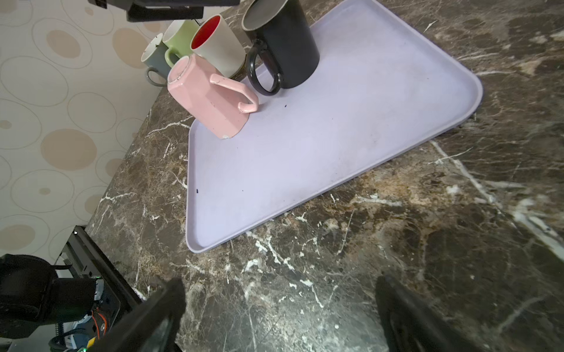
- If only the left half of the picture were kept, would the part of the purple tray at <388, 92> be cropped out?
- Yes.
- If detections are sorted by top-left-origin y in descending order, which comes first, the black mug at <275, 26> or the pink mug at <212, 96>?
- The pink mug.
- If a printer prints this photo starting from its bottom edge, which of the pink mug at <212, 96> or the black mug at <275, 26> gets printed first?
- The pink mug.
